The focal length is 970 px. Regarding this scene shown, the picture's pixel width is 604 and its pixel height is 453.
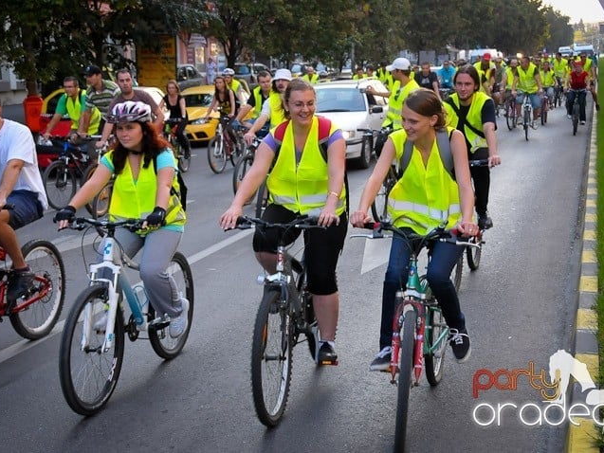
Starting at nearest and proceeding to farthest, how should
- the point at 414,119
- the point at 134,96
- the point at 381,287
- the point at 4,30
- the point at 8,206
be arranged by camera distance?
the point at 414,119 → the point at 8,206 → the point at 381,287 → the point at 134,96 → the point at 4,30

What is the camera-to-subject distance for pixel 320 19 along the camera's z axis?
126 ft

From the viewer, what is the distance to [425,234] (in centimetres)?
505

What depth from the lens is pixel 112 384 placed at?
5.47 metres

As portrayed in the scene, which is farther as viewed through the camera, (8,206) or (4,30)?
(4,30)

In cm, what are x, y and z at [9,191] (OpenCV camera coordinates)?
(-189, -22, 629)

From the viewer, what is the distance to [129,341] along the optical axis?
264 inches

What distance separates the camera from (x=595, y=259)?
8.38m

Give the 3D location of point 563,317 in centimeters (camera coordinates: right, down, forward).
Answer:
(193, 68, 719)

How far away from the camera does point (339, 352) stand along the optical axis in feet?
21.0

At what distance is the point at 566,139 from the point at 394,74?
1015cm

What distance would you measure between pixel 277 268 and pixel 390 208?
74cm

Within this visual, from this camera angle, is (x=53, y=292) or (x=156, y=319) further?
(x=53, y=292)

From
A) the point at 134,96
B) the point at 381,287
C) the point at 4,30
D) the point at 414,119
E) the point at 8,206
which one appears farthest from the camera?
the point at 4,30

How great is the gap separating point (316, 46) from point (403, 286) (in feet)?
115

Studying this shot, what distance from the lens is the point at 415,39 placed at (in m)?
72.0

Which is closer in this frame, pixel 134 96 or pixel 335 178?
pixel 335 178

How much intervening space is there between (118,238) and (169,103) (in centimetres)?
1231

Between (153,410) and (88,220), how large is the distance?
110 cm

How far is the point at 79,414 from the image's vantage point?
5209 millimetres

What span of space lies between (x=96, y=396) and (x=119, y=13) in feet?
70.8

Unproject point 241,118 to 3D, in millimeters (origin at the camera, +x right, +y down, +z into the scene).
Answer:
(-934, -1656, 14948)

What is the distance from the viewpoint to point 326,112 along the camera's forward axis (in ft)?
59.5
